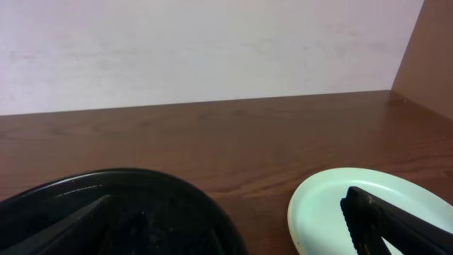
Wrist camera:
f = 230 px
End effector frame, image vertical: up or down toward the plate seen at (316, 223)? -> Down in the wrist-cam view.
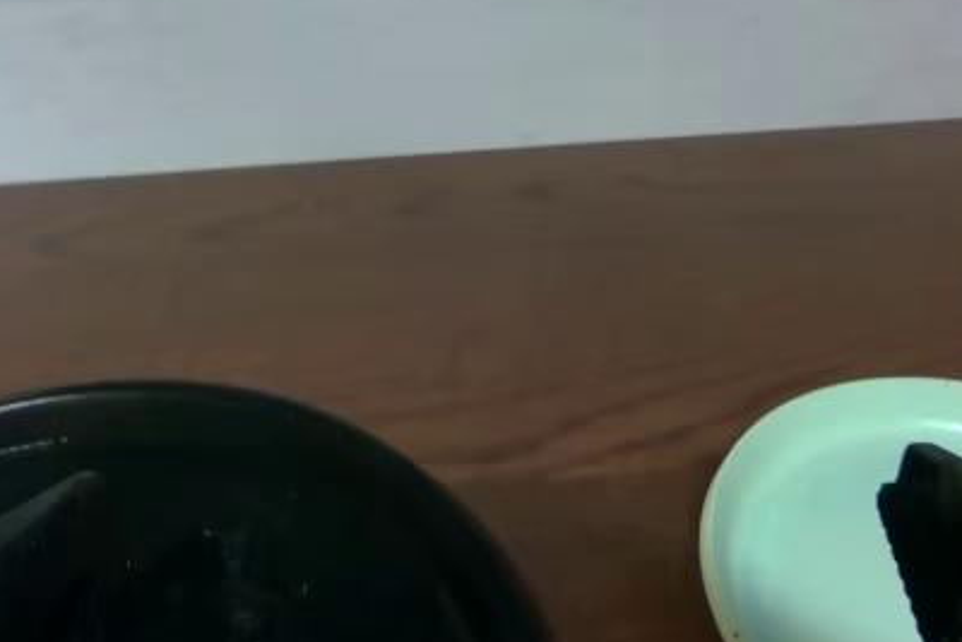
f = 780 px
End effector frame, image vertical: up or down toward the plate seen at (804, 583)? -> Down in the wrist-cam view.
